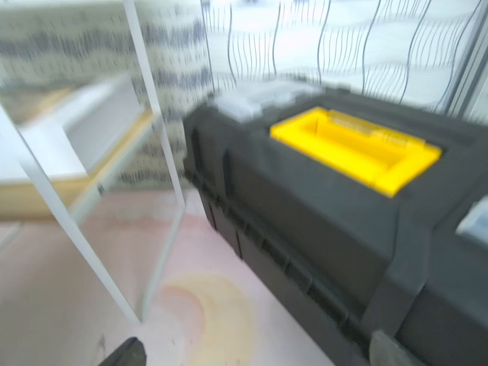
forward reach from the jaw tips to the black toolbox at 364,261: 5.6 cm.
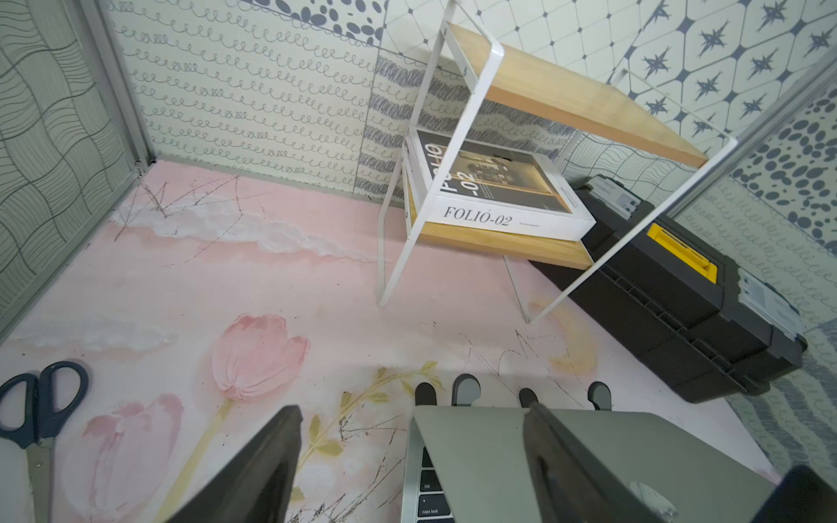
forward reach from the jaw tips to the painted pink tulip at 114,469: 9.8 cm.
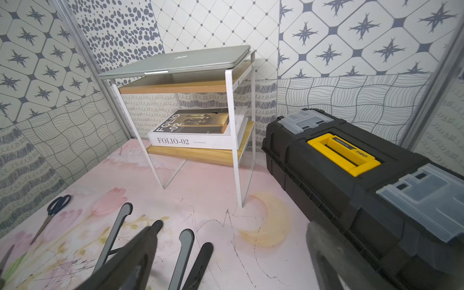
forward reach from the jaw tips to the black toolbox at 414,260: 6.1 cm.
